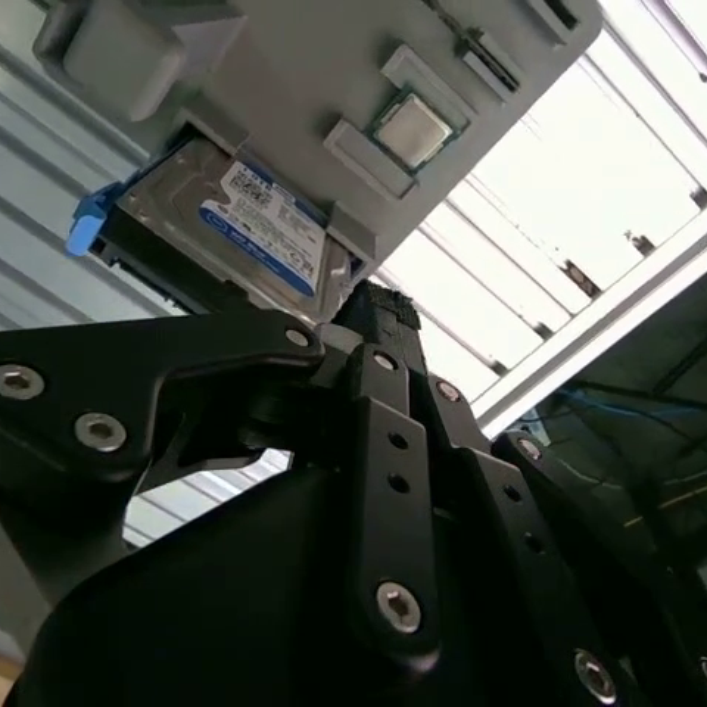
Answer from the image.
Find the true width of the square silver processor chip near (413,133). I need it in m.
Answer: 0.033 metres
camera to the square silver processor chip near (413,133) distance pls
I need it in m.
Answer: 0.313 metres
